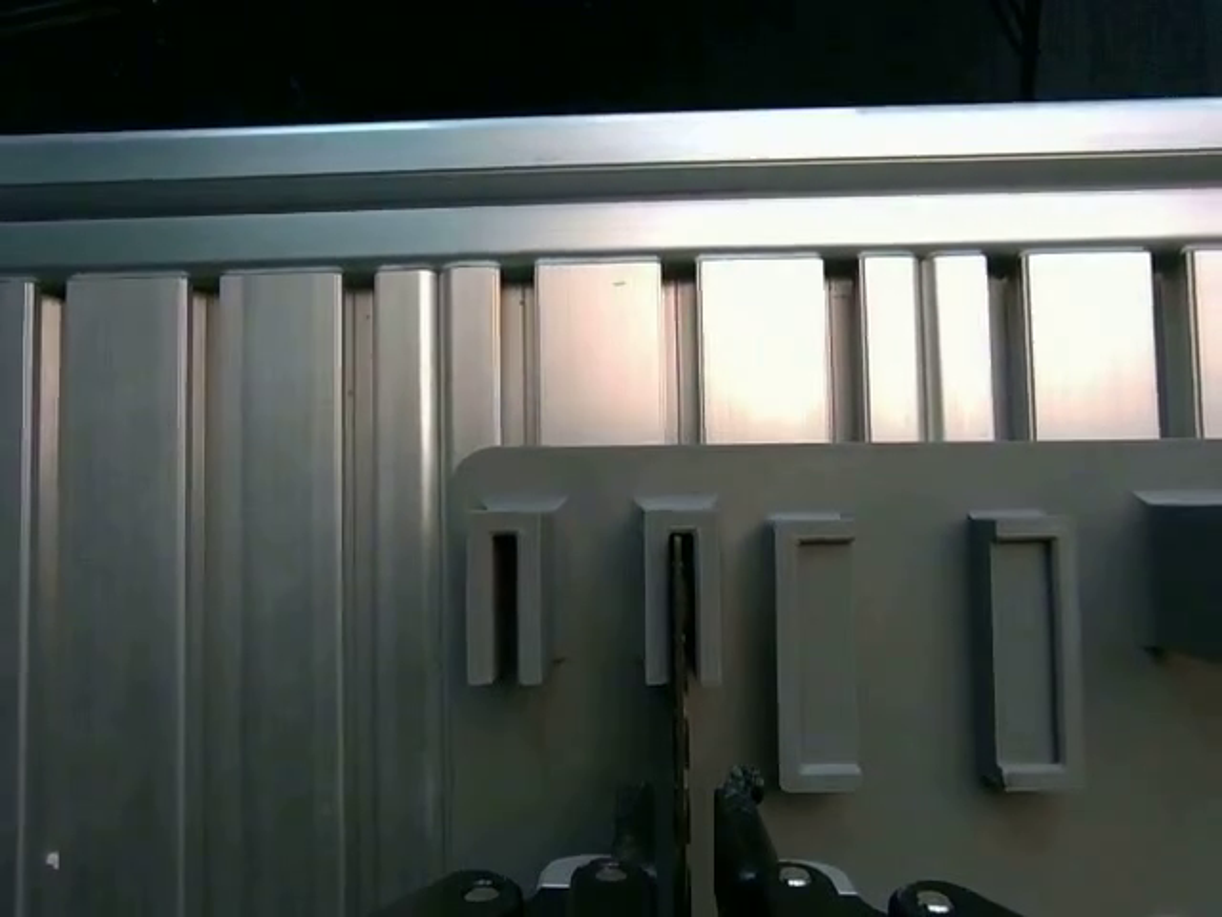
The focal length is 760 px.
The actual length of the slotted grey bracket block near <812, 543> is close to 60 mm.
